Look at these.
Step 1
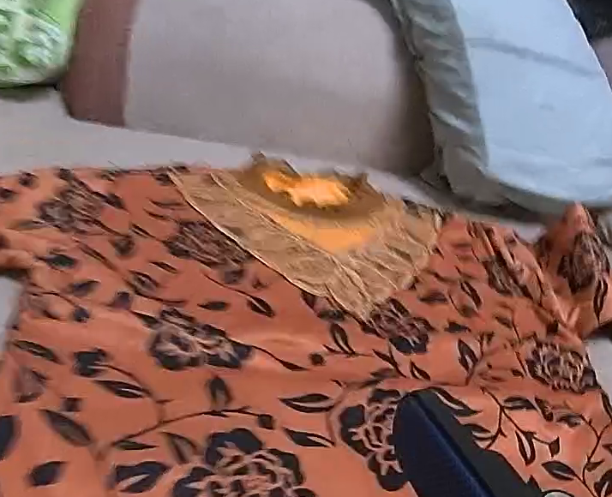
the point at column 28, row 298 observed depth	30.5 cm.
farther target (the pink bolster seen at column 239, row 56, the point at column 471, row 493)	The pink bolster seen at column 239, row 56.
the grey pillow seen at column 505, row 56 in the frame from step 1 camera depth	65.4 cm.
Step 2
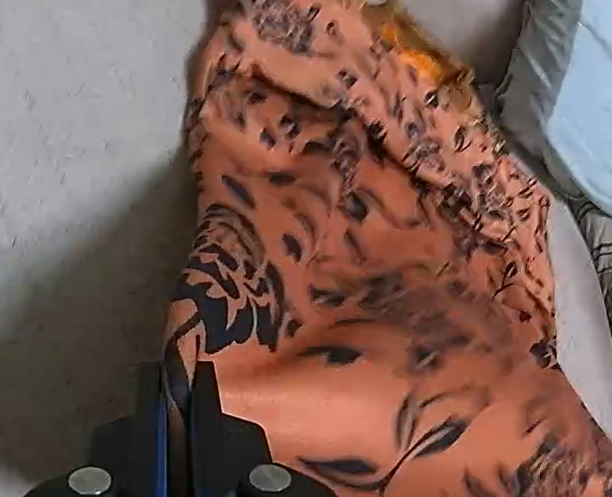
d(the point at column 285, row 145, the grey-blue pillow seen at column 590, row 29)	56.5 cm.
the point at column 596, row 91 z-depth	64.6 cm.
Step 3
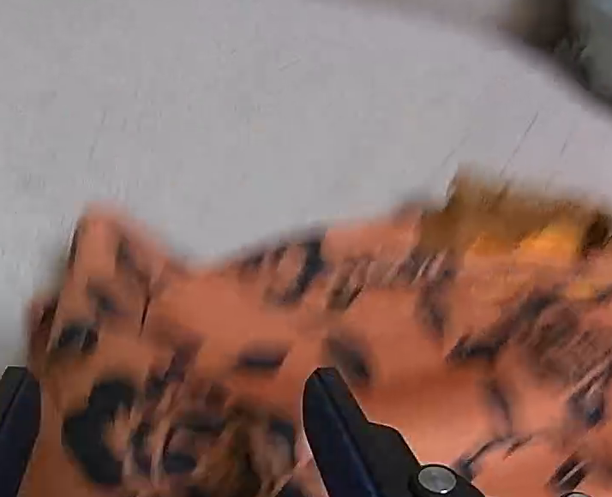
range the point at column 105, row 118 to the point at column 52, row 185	5.8 cm.
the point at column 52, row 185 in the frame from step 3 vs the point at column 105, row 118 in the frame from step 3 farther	The point at column 105, row 118 in the frame from step 3.
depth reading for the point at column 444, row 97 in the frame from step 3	39.0 cm.
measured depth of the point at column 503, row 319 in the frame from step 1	45.9 cm.
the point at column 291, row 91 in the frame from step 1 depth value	69.6 cm.
